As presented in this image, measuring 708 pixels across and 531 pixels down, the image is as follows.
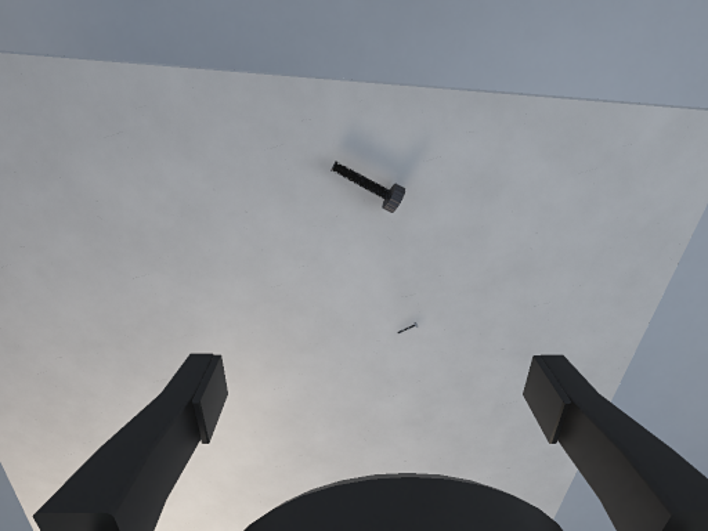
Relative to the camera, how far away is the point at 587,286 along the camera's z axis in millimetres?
456

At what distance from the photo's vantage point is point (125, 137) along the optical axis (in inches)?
15.25

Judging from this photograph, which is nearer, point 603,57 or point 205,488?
point 205,488

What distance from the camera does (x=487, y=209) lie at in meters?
0.42

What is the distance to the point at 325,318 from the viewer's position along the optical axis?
47.9 cm

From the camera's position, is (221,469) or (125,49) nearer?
(221,469)

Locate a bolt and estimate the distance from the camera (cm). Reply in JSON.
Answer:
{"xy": [375, 187], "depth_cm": 38.8}

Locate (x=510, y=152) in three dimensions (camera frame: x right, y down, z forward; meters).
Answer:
(0.159, -0.114, 0.390)

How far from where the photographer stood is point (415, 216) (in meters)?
0.42

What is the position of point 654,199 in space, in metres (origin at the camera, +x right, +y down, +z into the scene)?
(0.319, -0.070, 0.409)

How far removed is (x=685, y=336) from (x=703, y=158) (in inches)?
50.48

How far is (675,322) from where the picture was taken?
51.55 inches

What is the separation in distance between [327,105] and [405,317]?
25.8cm

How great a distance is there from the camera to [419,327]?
0.48 m

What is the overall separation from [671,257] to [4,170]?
732 millimetres

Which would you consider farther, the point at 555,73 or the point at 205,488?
the point at 555,73

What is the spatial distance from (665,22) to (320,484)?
1.28 m

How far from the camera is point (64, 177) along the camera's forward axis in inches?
15.98
